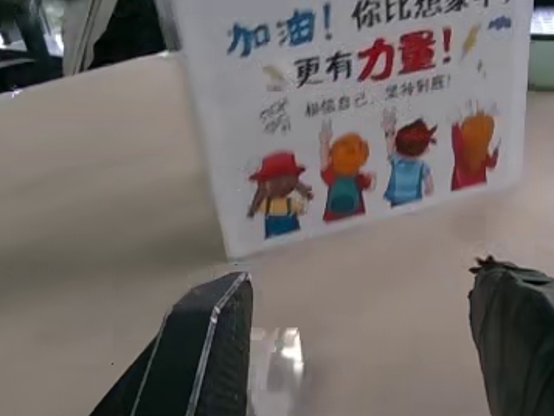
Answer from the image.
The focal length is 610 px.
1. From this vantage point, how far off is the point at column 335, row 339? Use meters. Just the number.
0.232
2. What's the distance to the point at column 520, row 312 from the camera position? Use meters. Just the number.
0.081
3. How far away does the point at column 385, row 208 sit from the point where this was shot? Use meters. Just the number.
0.306
